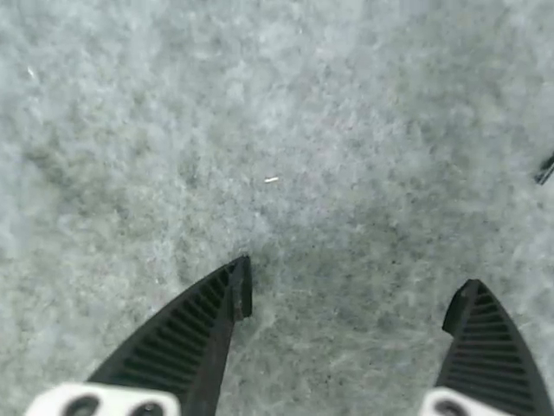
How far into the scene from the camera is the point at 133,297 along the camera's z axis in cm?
11.7

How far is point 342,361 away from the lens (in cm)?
13.0

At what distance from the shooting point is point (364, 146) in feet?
0.41

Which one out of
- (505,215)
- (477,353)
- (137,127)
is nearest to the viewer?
(477,353)

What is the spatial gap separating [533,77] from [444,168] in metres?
0.04

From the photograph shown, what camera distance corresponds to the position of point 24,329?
11.3 centimetres

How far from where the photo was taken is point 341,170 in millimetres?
124

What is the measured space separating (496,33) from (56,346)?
168 millimetres

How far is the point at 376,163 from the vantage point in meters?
0.12

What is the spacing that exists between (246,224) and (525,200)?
9.7cm

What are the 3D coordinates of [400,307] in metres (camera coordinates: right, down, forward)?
(0.039, 0.033, 0.132)

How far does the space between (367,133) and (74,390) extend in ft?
0.33

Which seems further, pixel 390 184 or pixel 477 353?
pixel 390 184

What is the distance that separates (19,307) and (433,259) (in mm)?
128

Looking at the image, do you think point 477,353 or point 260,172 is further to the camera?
point 260,172

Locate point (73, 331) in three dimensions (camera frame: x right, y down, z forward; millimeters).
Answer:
(-62, 36, 115)

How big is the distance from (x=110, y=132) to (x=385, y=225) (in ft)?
0.29

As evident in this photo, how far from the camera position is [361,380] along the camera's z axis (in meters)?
0.13

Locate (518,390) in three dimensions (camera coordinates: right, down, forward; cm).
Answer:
(4.7, 3.7, 7.9)

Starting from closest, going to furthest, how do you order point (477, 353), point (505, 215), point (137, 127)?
point (477, 353) → point (137, 127) → point (505, 215)

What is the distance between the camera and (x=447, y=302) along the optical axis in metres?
0.13

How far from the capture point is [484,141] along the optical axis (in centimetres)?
13.1
